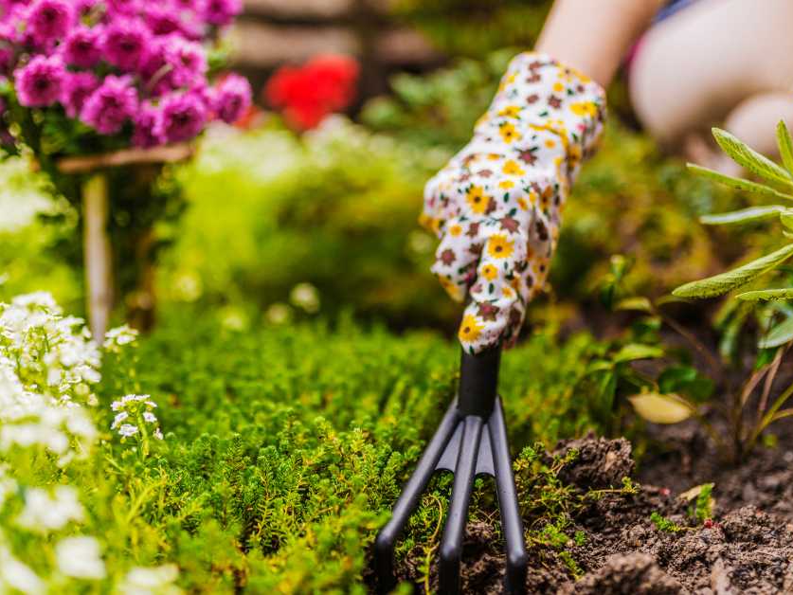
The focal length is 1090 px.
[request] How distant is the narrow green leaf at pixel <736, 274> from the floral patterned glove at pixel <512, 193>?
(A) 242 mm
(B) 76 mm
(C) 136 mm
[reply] C
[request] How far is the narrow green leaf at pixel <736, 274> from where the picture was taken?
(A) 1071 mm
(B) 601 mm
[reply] B
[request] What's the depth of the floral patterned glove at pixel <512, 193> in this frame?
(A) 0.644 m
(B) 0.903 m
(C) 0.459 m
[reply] A
